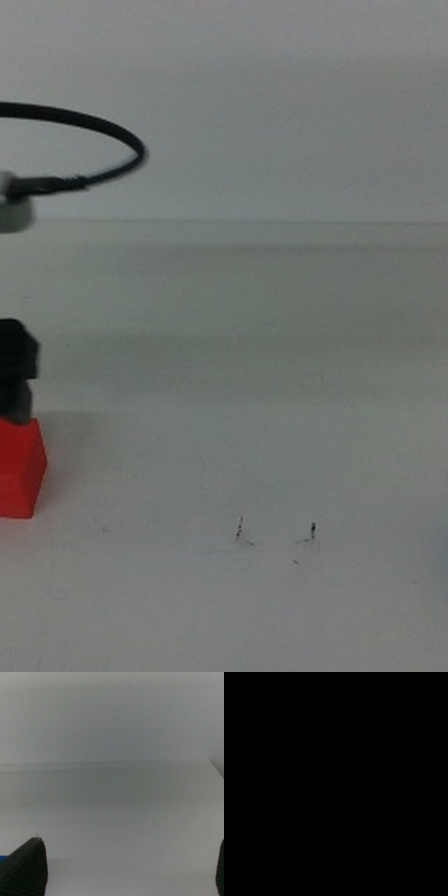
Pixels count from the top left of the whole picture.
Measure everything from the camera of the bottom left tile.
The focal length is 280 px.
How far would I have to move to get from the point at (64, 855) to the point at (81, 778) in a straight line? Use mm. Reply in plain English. My estimate is 230 millimetres.
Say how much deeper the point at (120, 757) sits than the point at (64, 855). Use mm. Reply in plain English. It's 281 millimetres deeper.
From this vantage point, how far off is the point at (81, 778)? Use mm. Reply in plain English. It's about 585 millimetres away.
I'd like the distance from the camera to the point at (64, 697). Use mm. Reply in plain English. 597 millimetres, roughly.
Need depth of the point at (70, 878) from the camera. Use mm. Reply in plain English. I'd say 348 millimetres.
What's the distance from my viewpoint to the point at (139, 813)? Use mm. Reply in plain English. Somewhere near 468 millimetres.
